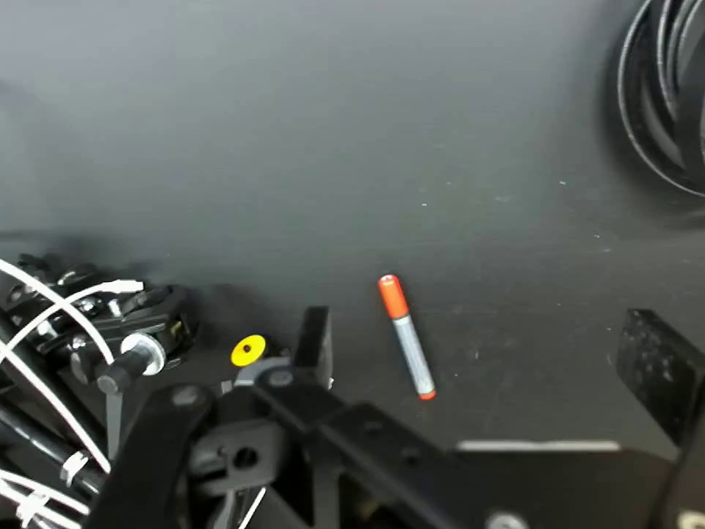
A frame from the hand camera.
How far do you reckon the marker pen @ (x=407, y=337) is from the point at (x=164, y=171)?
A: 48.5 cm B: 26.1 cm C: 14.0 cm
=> B
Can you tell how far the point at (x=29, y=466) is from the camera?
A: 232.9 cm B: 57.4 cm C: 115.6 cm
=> B
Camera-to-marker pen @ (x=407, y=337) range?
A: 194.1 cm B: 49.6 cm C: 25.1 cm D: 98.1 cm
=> B
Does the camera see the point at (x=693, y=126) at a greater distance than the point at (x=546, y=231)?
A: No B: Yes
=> A
